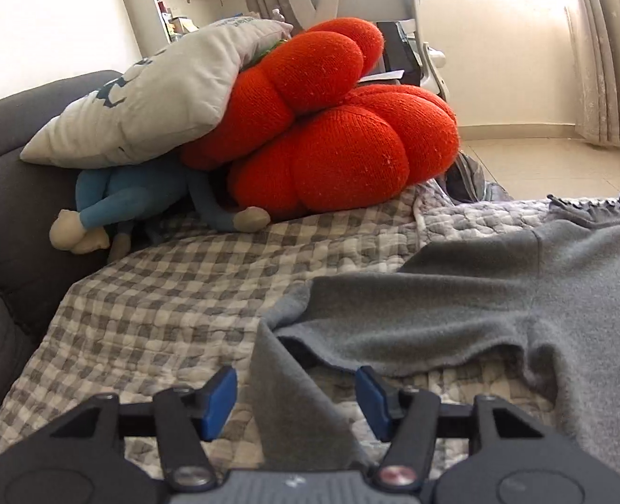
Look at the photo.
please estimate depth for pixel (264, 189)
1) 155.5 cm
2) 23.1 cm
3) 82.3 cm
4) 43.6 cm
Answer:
4
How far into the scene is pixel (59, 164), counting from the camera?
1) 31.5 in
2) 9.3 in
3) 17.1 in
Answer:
3
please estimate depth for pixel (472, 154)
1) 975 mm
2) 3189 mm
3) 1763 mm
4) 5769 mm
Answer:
3
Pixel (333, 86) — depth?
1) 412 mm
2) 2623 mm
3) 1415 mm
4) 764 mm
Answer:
1
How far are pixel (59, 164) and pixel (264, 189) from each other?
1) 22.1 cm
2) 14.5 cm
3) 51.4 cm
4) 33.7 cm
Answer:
4
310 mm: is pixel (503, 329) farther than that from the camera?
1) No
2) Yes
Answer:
1
